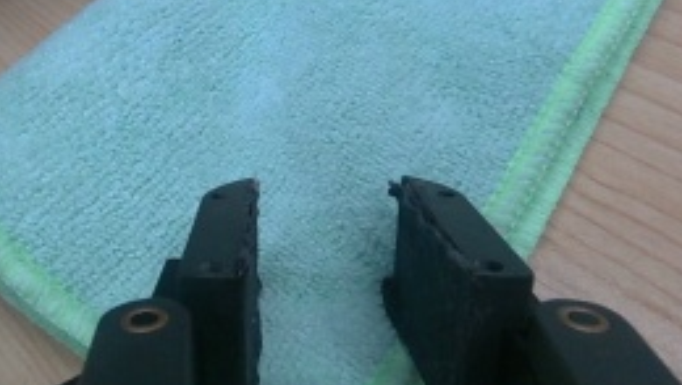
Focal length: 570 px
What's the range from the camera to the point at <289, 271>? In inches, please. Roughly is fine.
4 inches

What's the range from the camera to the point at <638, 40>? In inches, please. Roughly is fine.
6 inches

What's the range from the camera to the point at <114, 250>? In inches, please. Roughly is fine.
4 inches

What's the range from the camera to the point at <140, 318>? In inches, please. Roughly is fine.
3 inches

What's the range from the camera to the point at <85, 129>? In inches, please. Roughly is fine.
5 inches

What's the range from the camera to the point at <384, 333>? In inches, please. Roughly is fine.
4 inches

